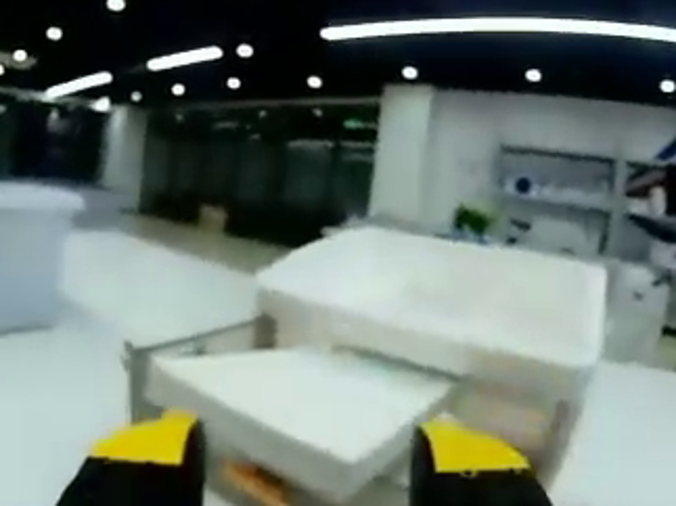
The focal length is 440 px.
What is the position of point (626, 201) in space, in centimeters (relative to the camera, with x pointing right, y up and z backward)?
(307.5, 48.3, -397.6)

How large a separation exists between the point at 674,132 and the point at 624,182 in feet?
3.266

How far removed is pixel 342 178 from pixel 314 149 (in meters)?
0.533

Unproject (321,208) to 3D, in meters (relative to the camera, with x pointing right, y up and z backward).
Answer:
(-0.213, 0.568, -5.607)

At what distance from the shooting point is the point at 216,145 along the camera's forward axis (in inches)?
239.80

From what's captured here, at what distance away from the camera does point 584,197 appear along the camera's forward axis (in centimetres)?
428.1

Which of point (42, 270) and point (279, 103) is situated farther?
point (279, 103)

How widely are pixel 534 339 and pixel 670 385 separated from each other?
2.472 ft

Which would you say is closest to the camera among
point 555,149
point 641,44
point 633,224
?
point 641,44

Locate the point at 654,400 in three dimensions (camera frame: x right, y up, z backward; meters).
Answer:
(0.560, -0.272, -0.610)

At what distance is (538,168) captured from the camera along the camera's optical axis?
470.9 cm

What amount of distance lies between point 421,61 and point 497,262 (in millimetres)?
5205

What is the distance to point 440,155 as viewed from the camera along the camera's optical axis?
527.6 centimetres

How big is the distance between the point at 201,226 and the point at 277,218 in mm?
1271

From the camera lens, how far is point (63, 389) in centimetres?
47.8

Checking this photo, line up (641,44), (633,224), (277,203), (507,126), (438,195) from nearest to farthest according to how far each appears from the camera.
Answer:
(641,44) → (633,224) → (507,126) → (438,195) → (277,203)

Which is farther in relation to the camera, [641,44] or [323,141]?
[323,141]

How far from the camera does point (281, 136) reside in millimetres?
5711

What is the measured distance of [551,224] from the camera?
3.578 m

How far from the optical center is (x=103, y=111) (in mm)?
6238

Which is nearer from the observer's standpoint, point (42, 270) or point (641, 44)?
point (42, 270)

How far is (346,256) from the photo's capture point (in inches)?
13.48

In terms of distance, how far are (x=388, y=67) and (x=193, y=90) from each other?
284.9 cm
